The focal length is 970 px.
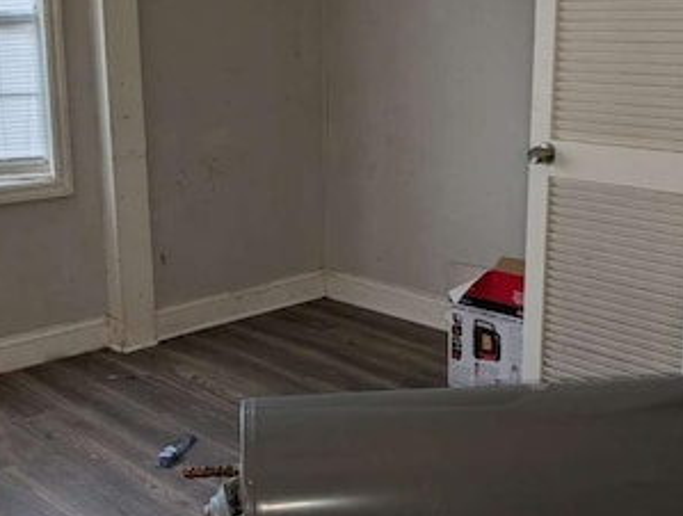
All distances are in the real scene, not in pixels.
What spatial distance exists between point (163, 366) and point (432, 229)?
1363mm

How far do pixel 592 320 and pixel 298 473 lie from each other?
1218 mm

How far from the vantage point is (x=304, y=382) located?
3774 mm

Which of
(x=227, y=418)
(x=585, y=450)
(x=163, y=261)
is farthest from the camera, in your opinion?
(x=163, y=261)

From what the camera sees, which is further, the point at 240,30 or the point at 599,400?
the point at 240,30

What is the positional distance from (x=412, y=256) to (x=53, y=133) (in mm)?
1713

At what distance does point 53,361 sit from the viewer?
158 inches

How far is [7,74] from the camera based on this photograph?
3863 mm

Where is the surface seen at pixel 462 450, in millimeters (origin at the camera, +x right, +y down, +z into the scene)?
(264, 424, 2152)

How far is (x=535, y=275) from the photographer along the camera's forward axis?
306cm

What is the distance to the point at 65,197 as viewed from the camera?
13.1 feet

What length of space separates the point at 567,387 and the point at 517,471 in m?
0.31

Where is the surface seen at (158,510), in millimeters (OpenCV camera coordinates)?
(-534, 735, 2799)

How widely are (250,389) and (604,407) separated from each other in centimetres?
175

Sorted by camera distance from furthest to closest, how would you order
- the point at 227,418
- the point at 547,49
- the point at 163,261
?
the point at 163,261, the point at 227,418, the point at 547,49

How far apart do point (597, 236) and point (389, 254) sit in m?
1.85

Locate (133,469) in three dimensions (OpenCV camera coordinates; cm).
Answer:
(-66, 67, 305)

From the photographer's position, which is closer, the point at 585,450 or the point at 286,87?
the point at 585,450

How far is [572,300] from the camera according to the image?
9.77 feet

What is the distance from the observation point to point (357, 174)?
4.73m

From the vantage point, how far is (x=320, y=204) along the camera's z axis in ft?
16.1

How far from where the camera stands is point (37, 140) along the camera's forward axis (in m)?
3.96

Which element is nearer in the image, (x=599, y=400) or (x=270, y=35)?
(x=599, y=400)
